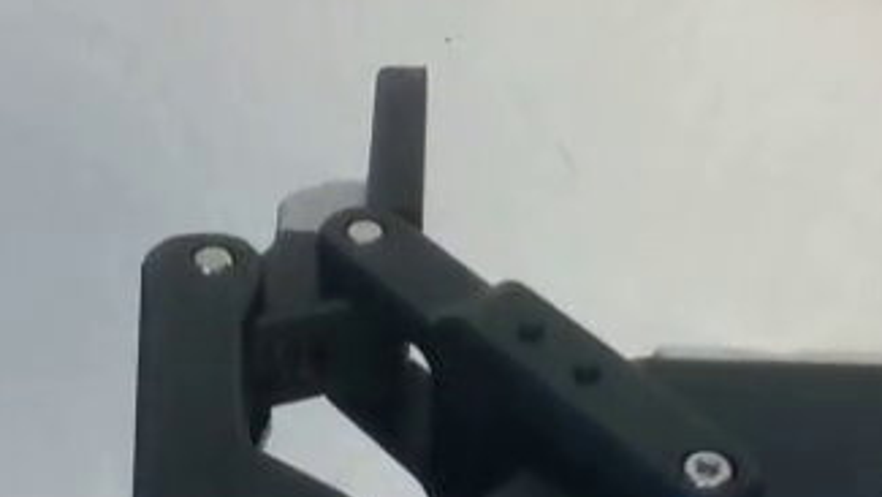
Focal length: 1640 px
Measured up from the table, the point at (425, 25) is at 0 mm.
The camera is 440 mm above the table.
